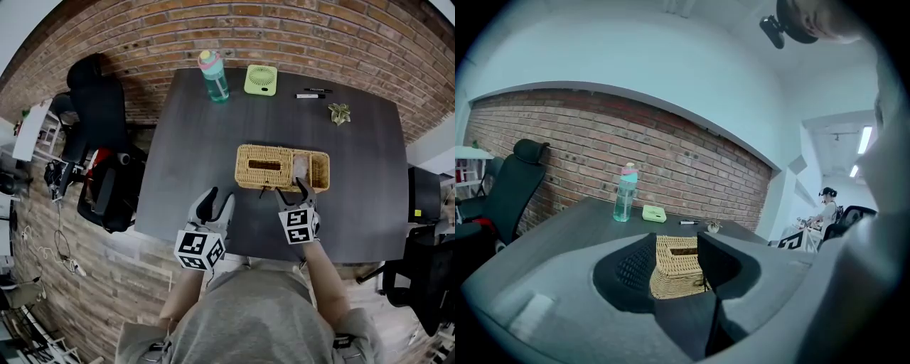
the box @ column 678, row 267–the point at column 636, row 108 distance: 84.0 centimeters
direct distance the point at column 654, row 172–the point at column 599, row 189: 37.7 centimeters
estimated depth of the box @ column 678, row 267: 17.9 centimeters
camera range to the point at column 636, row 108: 60.9 centimeters
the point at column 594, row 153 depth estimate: 56.1 centimeters
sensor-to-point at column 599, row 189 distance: 59.0 centimeters
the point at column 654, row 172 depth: 69.5 centimeters
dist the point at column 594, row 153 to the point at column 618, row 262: 75.4 centimeters
